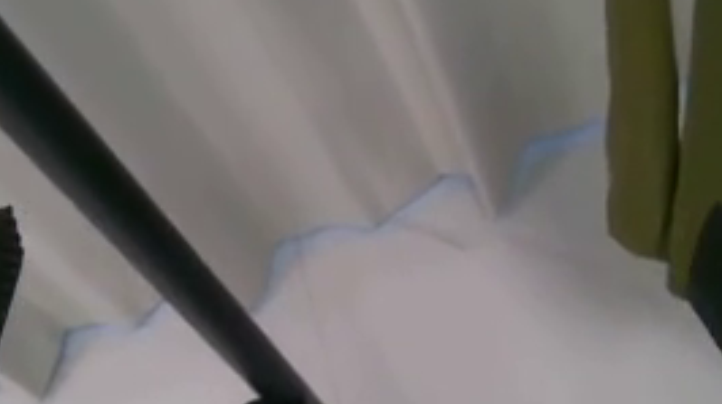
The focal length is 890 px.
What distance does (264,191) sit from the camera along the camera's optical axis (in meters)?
1.318

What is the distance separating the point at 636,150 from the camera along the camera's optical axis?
0.609 m

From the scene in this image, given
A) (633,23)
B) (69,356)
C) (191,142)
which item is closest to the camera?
(633,23)

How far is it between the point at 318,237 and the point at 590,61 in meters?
0.488

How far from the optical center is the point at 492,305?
1.259 meters

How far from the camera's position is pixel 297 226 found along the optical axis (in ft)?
4.596

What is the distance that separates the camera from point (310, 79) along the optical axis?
3.798 ft

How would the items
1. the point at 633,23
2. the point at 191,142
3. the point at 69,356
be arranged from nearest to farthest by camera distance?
1. the point at 633,23
2. the point at 191,142
3. the point at 69,356

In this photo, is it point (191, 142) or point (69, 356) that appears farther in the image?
point (69, 356)

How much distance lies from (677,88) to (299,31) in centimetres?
61.9

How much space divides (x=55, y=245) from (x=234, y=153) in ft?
0.976

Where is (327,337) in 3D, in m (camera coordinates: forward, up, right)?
(1.313, -0.205, -0.052)

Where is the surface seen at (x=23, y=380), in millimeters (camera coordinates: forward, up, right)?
(1367, -290, -547)

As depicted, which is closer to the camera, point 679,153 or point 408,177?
point 679,153

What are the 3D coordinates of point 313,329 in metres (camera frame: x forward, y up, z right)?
(1.327, -0.195, -0.074)

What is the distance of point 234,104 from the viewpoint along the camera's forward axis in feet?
3.850

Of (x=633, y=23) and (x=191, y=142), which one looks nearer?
(x=633, y=23)

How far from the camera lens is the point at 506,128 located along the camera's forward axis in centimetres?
126.0

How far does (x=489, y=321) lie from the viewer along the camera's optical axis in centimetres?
124.6

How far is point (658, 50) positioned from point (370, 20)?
24.41 inches

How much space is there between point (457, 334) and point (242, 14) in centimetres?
53.3

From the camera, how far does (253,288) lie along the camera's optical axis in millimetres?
1370

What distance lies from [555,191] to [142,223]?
3.593 feet
